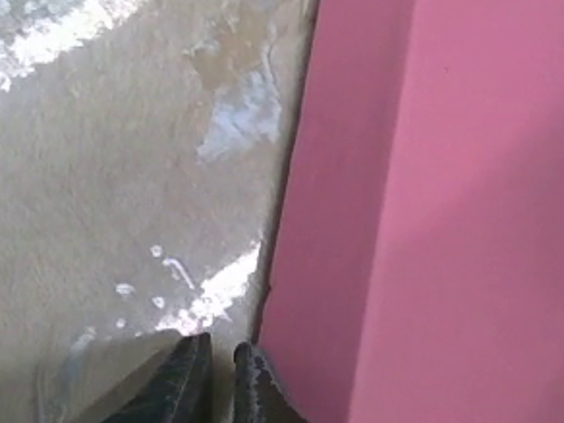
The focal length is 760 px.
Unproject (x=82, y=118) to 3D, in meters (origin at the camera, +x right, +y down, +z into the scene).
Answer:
(-0.039, -0.018, 0.146)

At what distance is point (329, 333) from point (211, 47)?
6.5 centimetres

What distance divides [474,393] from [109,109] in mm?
93

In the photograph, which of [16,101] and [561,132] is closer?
[16,101]

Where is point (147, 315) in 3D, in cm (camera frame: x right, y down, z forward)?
(-2.7, 2.1, 14.8)

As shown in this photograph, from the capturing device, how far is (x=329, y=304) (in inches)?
5.82

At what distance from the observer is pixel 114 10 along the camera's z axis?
15.1cm

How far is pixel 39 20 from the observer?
0.471 ft

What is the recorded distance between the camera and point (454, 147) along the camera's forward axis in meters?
0.156

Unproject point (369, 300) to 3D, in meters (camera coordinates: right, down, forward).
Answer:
(0.017, 0.017, 0.143)

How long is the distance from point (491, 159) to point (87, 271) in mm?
86

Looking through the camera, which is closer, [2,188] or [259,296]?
[2,188]

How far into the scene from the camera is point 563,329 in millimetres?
167

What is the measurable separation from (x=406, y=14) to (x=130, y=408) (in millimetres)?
97

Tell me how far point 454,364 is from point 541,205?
42mm

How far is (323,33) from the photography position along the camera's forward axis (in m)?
0.167

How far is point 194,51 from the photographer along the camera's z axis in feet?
0.520

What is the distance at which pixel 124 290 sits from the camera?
0.146 m

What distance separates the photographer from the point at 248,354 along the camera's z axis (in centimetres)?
13.3

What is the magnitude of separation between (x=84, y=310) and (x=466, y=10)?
100 millimetres

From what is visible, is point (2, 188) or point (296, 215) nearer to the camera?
point (2, 188)
